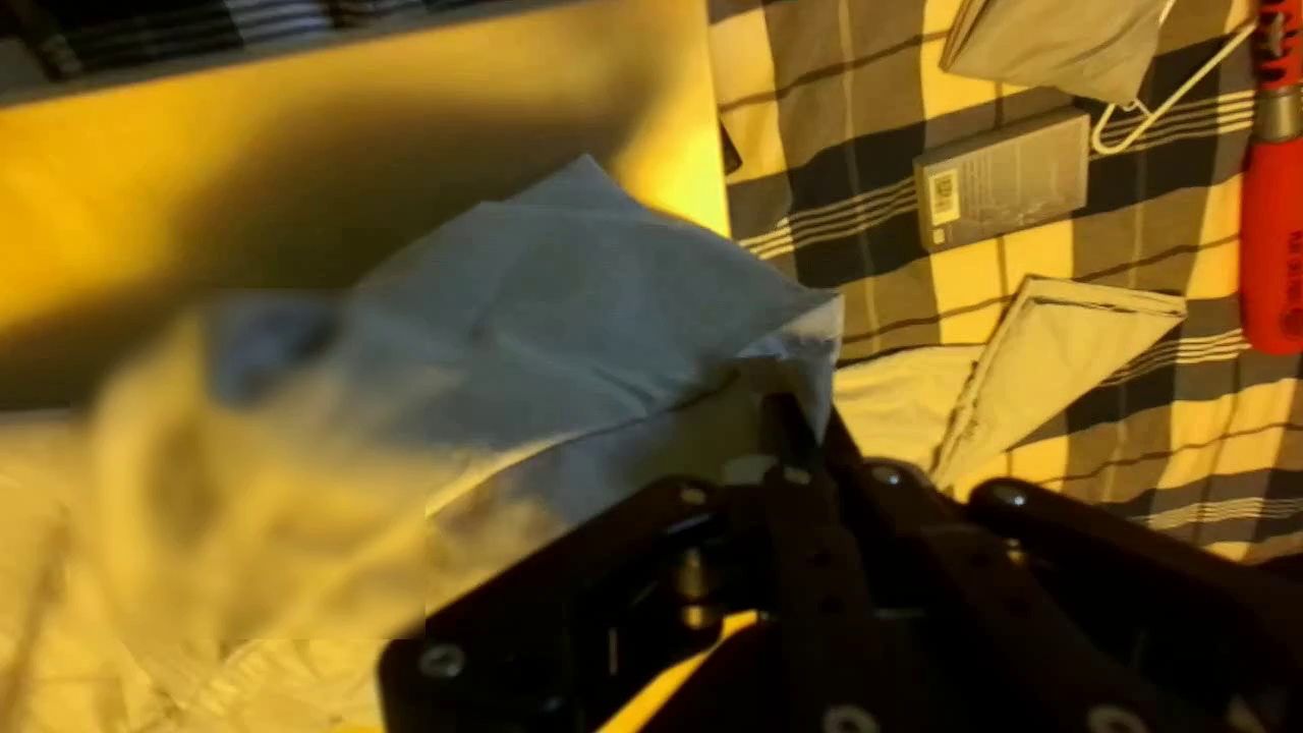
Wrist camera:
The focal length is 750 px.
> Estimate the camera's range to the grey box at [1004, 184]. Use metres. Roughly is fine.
0.79 metres
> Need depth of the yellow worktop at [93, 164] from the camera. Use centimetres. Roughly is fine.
29 centimetres
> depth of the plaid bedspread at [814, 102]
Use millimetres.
725 millimetres
